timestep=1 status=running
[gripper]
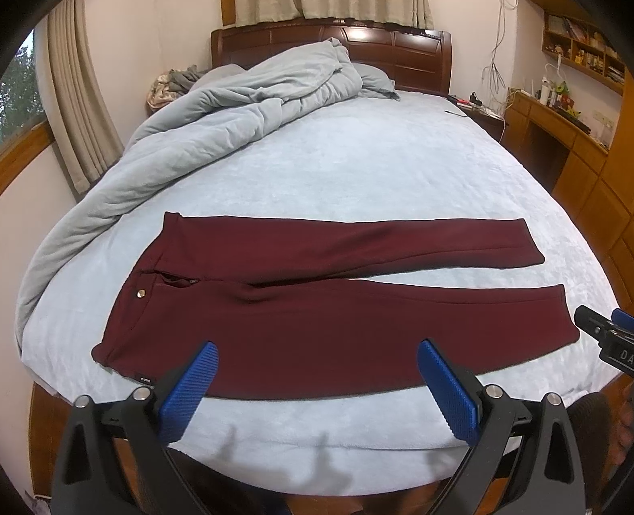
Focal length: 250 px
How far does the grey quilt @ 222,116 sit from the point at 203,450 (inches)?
40.4 inches

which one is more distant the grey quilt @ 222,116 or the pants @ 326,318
the grey quilt

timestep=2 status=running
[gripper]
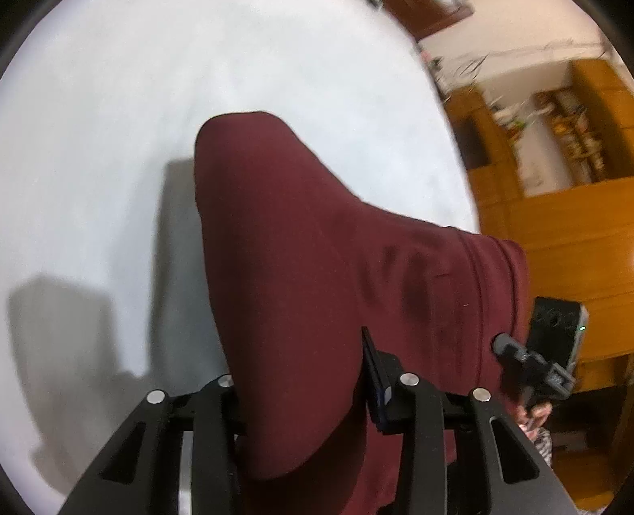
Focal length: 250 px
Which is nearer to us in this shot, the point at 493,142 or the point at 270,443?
the point at 270,443

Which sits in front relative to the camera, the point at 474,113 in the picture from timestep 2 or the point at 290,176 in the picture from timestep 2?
the point at 290,176 in the picture from timestep 2

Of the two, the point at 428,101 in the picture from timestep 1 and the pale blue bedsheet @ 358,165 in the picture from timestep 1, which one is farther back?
the point at 428,101 in the picture from timestep 1

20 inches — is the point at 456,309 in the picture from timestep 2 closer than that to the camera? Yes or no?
yes

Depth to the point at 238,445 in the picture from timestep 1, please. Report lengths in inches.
10.0 inches

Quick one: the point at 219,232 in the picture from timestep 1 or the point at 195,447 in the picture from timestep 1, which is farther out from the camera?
the point at 219,232 in the picture from timestep 1

